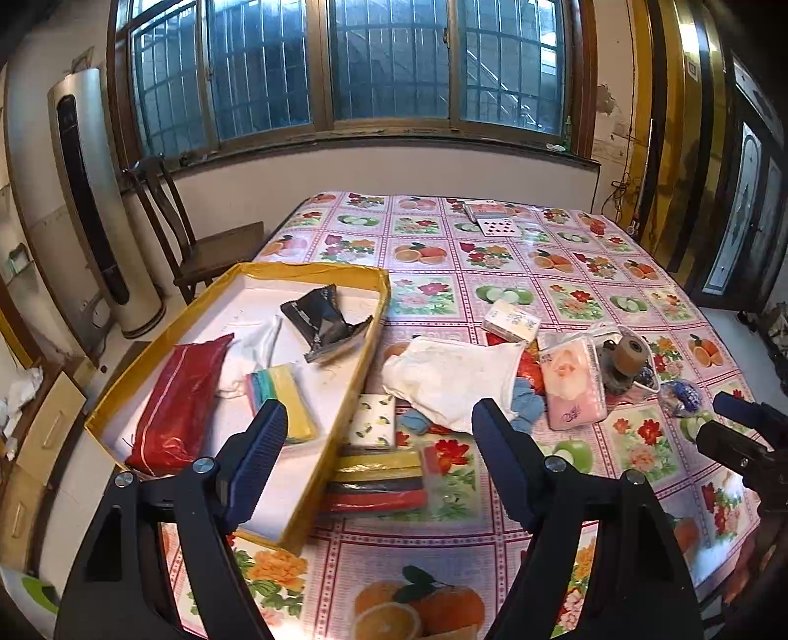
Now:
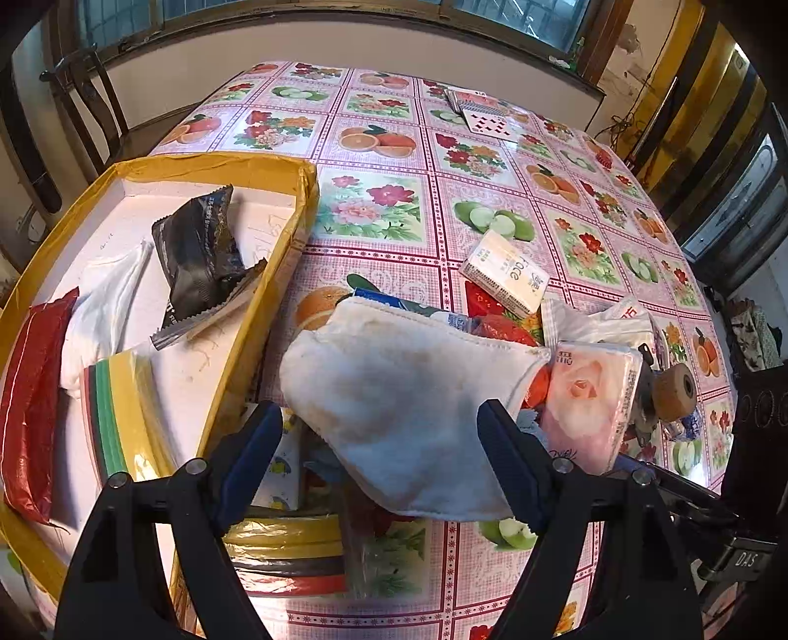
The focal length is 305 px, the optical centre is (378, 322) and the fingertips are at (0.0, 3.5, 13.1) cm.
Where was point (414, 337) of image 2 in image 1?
[454, 351]
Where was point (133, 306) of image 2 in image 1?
[275, 348]
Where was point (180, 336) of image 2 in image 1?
[323, 356]
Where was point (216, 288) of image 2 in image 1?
[345, 330]
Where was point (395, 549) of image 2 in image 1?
[456, 483]
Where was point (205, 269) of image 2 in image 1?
[338, 320]
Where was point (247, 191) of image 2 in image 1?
[344, 289]
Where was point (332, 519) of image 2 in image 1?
[415, 454]
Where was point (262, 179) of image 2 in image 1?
[353, 280]
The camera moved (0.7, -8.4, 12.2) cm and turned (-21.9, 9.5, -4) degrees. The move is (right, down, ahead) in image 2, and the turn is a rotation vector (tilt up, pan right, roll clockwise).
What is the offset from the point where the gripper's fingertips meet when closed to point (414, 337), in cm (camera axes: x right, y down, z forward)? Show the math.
Same point in image 1: (454, 351)
Lens distortion: small
With the camera's turn undone = (454, 351) rotated by (21.9, -9.5, 4) degrees = (405, 236)
Shift in y = 236 - 337 = -101 px
Pixels from centre = 236 - 322 = -86 px
Depth = (focal length * move down - pixels from centre * move ahead) / shift = (305 * (-8.4) - (-86) * 12.2) / (-101) = (-2562 - (-1049.2)) / (-101) = -1512.8 / (-101) = 15.0 cm
Right of the camera = (x - centre x) * depth / focal length = (414 - 378) * 15.0 / 305 = 1.8 cm
Down from the camera = (y - centre y) * depth / focal length = (337 - 322) * 15.0 / 305 = 0.7 cm
From the fingertips = (right, down, depth) - fingertips = (1.8, 0.7, 15.0) - (0.0, 3.5, 13.1) = (1.8, -2.8, 1.9) cm
Is that point where the fingertips would close? no
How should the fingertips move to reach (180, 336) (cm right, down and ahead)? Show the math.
Same point in image 1: (323, 356)
Lens distortion: noticeable, but triangulation still works here
With the camera's turn undone = (323, 356) rotated by (21.9, -9.5, 4) degrees = (267, 230)
Shift in y = 230 - 336 = -106 px
Pixels from centre = 230 - 322 = -92 px
Depth = (focal length * move down - pixels from centre * move ahead) / shift = (305 * (-8.4) - (-92) * 12.2) / (-106) = (-2562 - (-1122.4)) / (-106) = -1439.6 / (-106) = 13.6 cm
Right of the camera ~ -10.4 cm
Down from the camera ~ 0.7 cm
From the fingertips = (right, down, depth) - fingertips = (-10.4, 0.7, 13.6) - (0.0, 3.5, 13.1) = (-10.4, -2.8, 0.5) cm
Is that point where the fingertips would close? no
